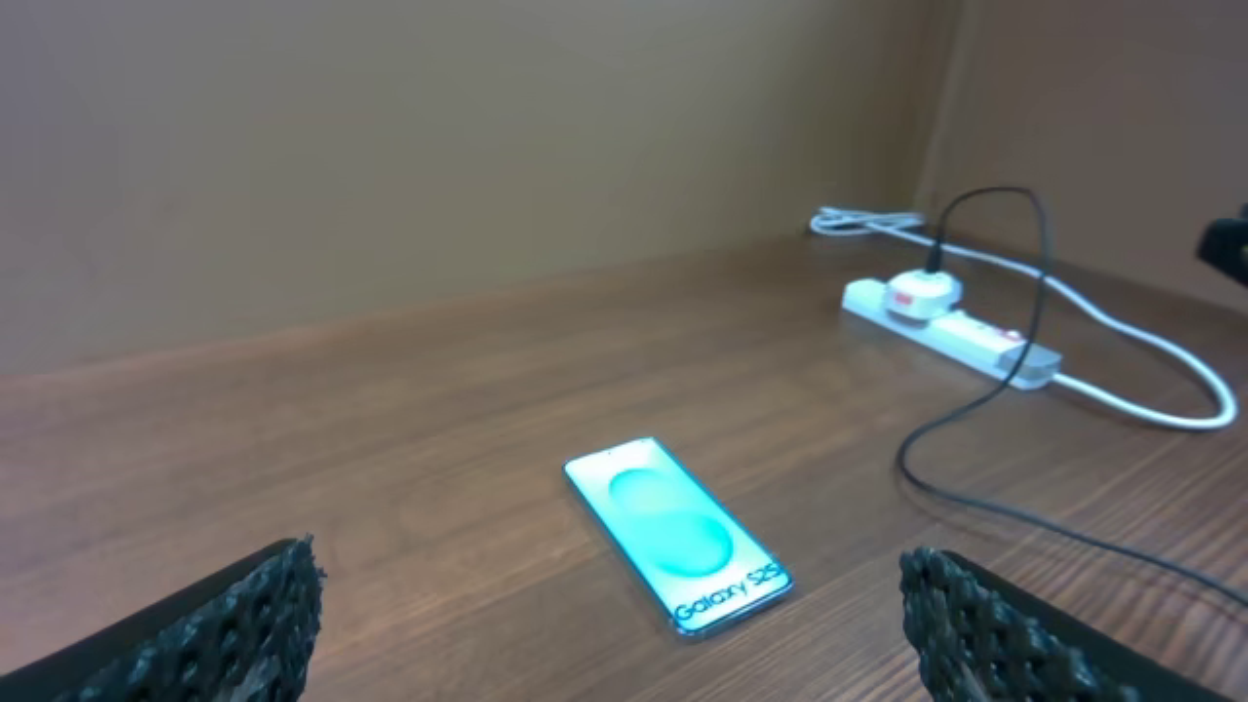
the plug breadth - 4.7 centimetres.
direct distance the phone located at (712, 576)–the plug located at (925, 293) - 38.8 centimetres.
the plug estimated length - 6.7 centimetres.
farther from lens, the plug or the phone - The plug.
